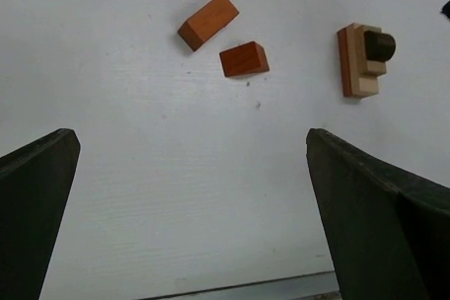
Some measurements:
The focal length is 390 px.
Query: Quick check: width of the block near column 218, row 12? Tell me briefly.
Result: The width of the block near column 218, row 12 is 2.9 centimeters.
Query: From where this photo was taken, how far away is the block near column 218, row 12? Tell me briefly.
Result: Measured from the camera, the block near column 218, row 12 is 40.7 centimeters away.
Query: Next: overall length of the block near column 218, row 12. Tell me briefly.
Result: Lengthwise, the block near column 218, row 12 comes in at around 6.5 centimeters.
